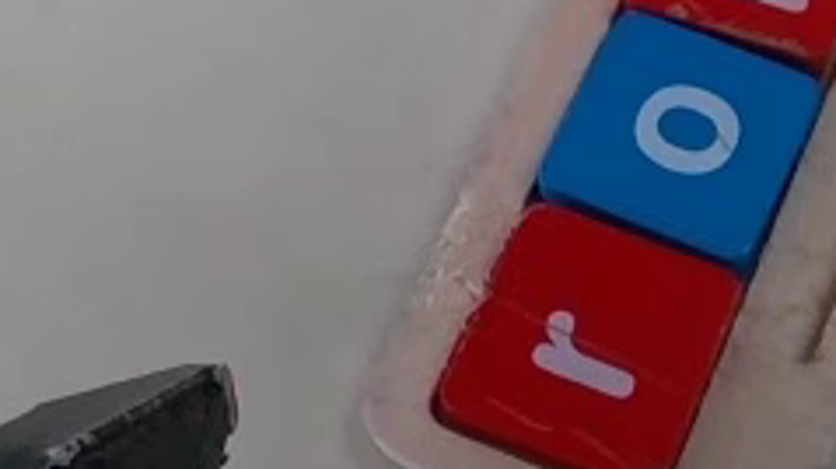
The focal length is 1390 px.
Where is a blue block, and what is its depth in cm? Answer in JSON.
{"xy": [676, 145], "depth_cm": 18.7}
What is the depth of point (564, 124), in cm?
18.9
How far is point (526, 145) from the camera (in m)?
0.20
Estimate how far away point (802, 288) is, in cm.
18.4
